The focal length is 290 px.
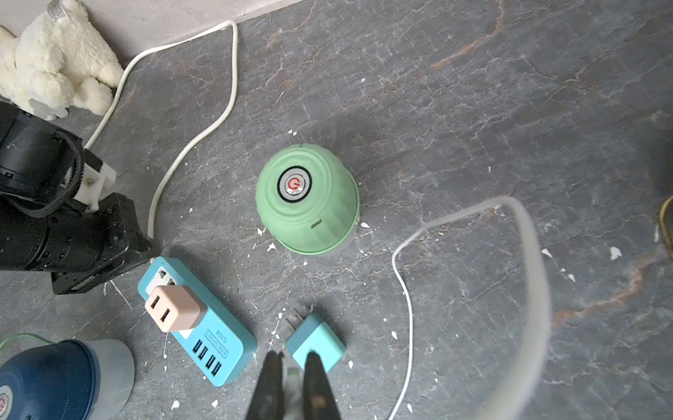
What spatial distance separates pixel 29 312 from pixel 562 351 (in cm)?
66.5

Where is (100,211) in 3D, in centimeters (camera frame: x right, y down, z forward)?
(-24.9, 0.1, 27.4)

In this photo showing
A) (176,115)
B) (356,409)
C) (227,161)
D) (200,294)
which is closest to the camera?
(356,409)

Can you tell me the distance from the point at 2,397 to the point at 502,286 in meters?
0.469

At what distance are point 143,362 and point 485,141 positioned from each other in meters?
0.463

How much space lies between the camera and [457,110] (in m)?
0.343

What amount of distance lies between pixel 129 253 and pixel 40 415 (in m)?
0.147

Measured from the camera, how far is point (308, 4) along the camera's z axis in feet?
1.411

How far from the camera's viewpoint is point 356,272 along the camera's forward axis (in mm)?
317

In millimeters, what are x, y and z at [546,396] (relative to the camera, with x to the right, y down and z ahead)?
(168, 141, 266)

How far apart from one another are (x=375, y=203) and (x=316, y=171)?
0.389 ft

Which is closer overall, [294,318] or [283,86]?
[294,318]

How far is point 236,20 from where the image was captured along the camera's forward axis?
454mm

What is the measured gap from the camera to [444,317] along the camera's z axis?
0.959 feet

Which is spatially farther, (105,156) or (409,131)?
(105,156)

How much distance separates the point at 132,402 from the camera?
0.323m

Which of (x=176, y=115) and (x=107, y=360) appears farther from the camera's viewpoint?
(x=176, y=115)

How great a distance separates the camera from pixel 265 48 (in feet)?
1.391

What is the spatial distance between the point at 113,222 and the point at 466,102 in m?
0.397

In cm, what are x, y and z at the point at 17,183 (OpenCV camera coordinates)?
(-22.0, -1.7, 17.1)

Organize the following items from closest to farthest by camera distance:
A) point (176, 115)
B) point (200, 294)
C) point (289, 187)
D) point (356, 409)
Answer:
point (289, 187) < point (356, 409) < point (200, 294) < point (176, 115)

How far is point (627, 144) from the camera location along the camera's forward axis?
0.304m

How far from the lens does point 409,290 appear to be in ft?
0.995
